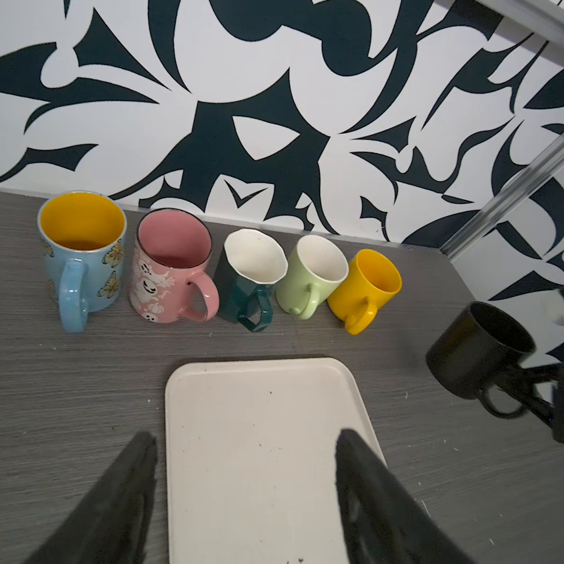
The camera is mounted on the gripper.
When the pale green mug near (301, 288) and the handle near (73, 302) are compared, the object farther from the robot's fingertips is the pale green mug.
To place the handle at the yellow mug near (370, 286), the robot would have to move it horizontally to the right in the image.
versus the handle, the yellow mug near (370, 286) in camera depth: farther
